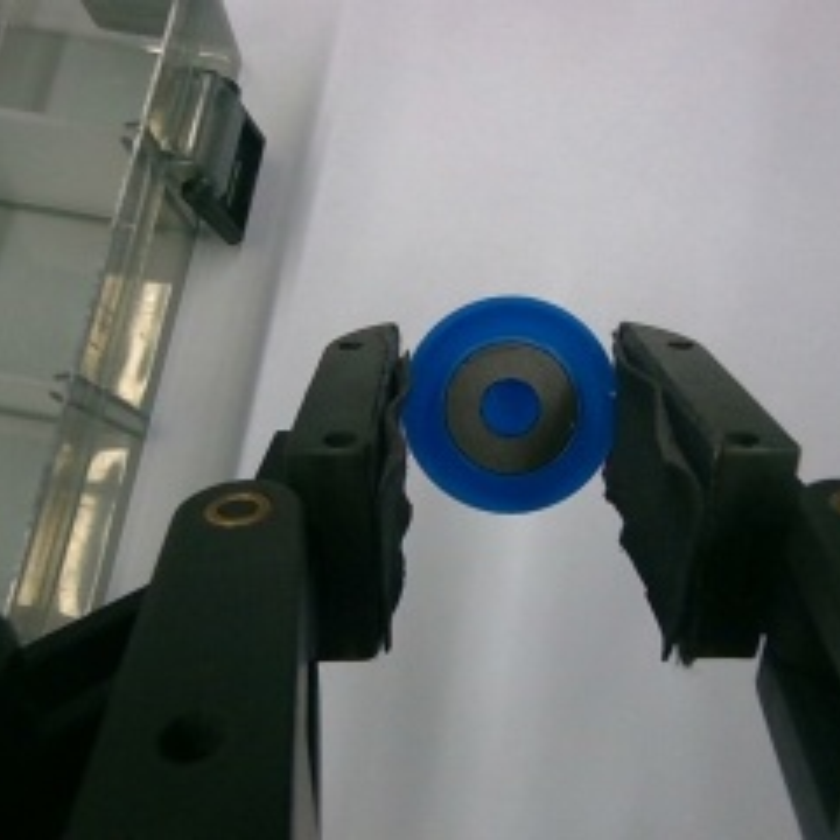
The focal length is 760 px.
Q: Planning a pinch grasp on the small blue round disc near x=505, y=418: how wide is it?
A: 0.025 meters
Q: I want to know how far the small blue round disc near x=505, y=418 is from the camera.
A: 0.095 meters
